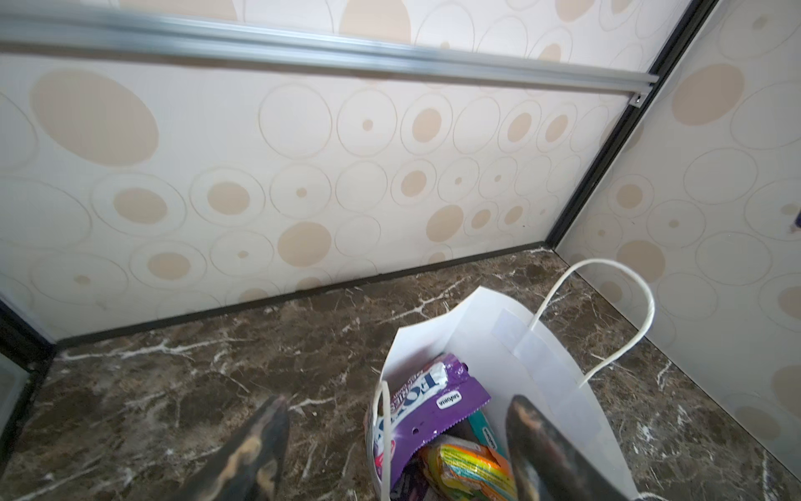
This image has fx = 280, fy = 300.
The forward offset of the paper bag @ (542, 368) from the gripper's fingertips along the approach axis is 14.0 cm.
For the fingers to line up with the paper bag @ (542, 368), the hand should shift 14.7 cm to the right.
